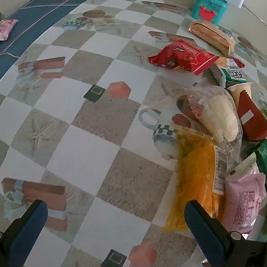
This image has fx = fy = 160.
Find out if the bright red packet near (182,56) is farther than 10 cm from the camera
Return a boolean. True
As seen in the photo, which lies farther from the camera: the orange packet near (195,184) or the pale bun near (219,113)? The pale bun
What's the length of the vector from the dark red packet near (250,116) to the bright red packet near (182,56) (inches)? 4.4 in
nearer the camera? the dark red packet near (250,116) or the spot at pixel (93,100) The dark red packet near (250,116)
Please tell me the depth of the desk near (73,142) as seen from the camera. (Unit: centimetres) 17.6 cm
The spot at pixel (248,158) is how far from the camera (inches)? 6.8 in
